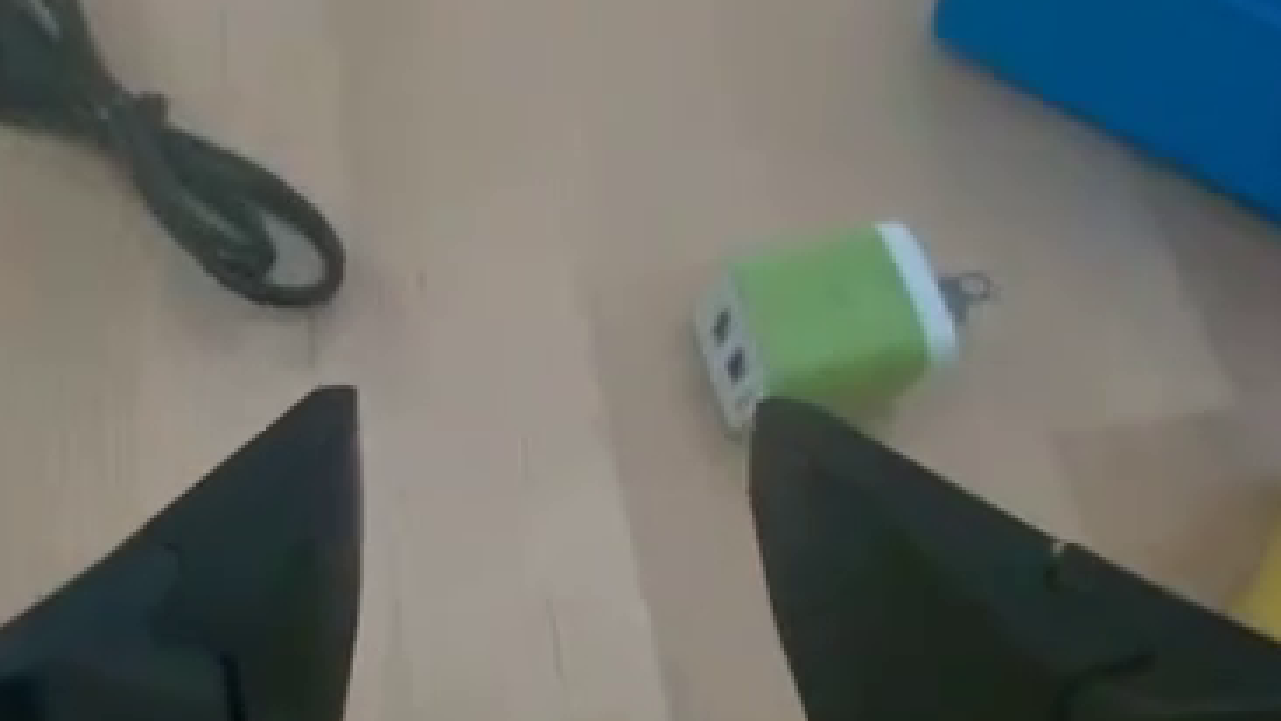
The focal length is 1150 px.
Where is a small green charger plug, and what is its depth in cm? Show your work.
Pixel: (827, 316)
Endpoints: (826, 240), (867, 403)
Size in pixels = √((867 - 826)² + (403 - 240)²) = 168 px
Real size ≈ 3.2 cm
Depth = focal length · real size / size in pixels = 1150 · 3.2 / 168 = 21.9 cm
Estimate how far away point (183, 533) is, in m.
0.075
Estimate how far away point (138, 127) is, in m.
0.246
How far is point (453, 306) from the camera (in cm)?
24.4
